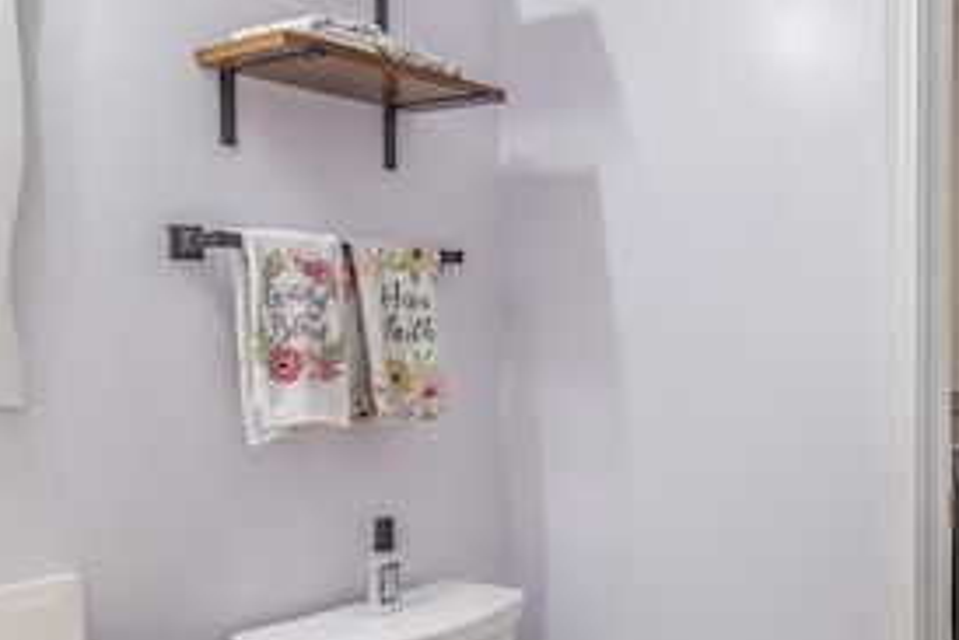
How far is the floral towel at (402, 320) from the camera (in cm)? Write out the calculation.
Edges: (394, 243), (399, 421)
True size ≈ 27.4 cm
Size in the image = √((399 - 394)² + (421 - 243)²) = 178 px
Focal length ≈ 1080 px
Distance from the camera = focal length · true size / size in the image = 1080 · 27.4 / 178 = 166.2 cm
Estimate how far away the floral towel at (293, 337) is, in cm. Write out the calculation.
Edges: (285, 229), (297, 431)
True size ≈ 28.3 cm
Size in the image = √((297 - 285)² + (431 - 229)²) = 202 px
Distance from the camera = focal length · true size / size in the image = 1080 · 28.3 / 202 = 151.3 cm
